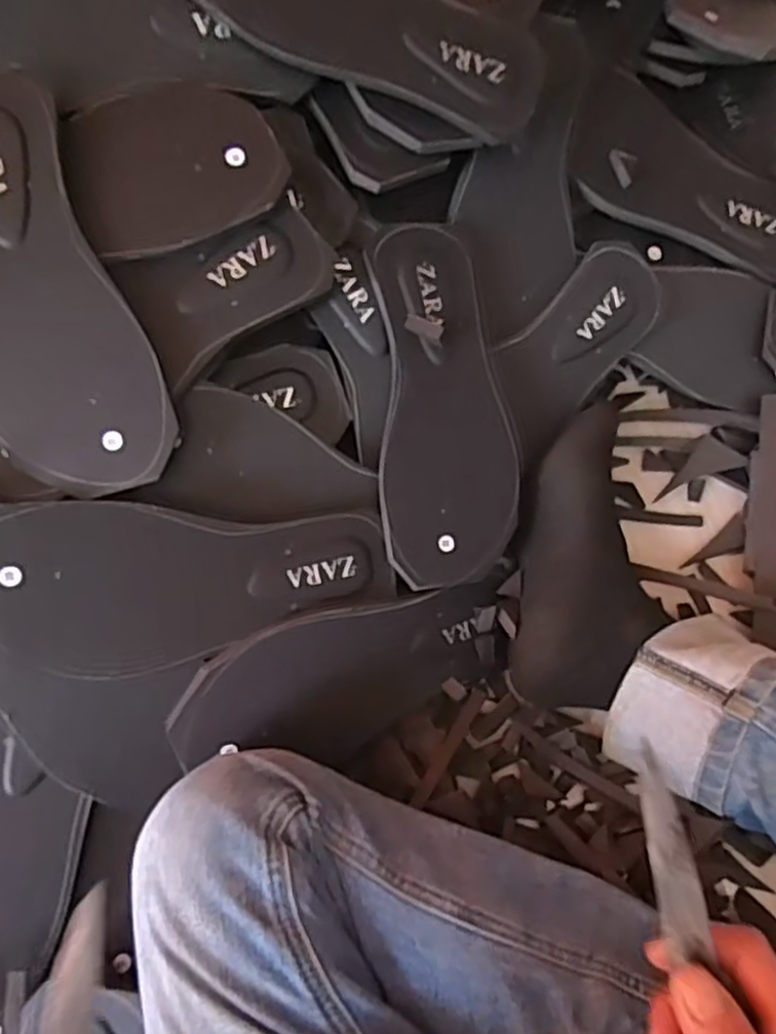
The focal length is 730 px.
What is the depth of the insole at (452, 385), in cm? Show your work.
Edges: (436, 224), (455, 585)
Physical size ≈ 25.2 cm
Size in pixels = √((455 − 436)² + (585 − 224)²) = 361 px
Depth = focal length × physical size ÷ size in pixels = 730 × 25.2 ÷ 361 = 51.0 cm
